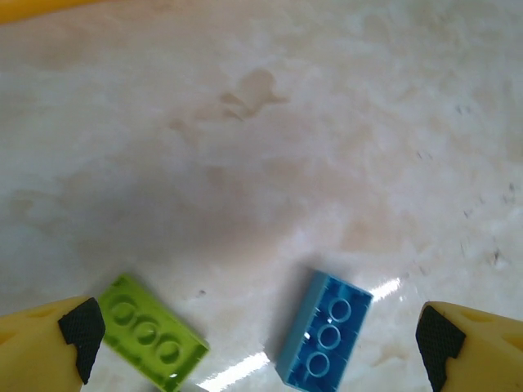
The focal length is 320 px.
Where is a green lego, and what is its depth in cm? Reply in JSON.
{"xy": [157, 343], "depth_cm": 17.4}
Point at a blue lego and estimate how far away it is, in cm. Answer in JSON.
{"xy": [319, 346], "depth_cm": 18.4}
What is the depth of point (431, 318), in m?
0.088
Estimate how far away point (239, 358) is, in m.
0.191
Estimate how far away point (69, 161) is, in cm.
18.2
